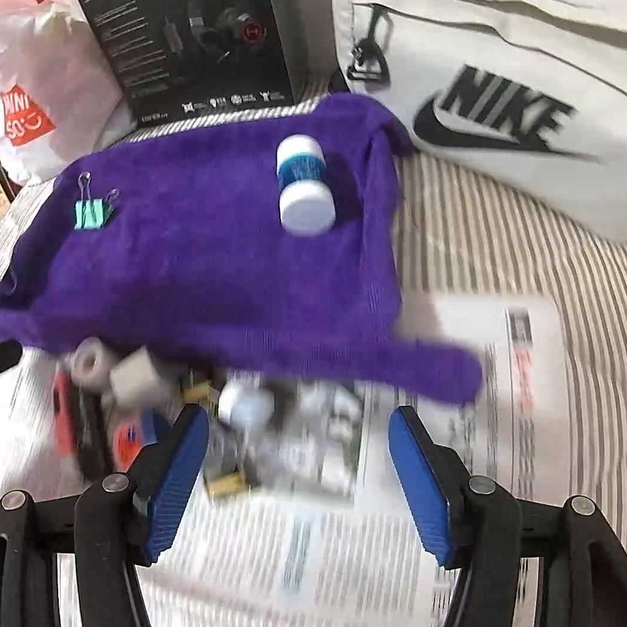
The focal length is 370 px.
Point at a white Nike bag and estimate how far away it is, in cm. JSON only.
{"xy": [541, 71], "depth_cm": 15.5}
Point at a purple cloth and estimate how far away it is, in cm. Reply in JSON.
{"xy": [194, 269], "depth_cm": 25.0}
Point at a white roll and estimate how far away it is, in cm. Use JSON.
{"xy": [91, 363], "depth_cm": 20.5}
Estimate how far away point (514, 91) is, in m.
0.175
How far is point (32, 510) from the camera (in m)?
0.061
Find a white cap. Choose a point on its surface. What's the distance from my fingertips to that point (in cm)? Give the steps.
Where the fingertips would meet: at (302, 419), depth ~ 12.9 cm
White cap: at (306, 204), depth ~ 22.2 cm
Ahead = object depth - fingertip depth = 22.2 - 12.9 = 9.3 cm
Right of the fingertips ~ 0.3 cm
Down from the fingertips ~ -10.8 cm
Straight-line distance = sqrt(ahead**2 + right**2 + down**2) = sqrt(9.3**2 + 0.3**2 + (-10.8)**2) = 14.3 cm
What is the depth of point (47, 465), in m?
0.197
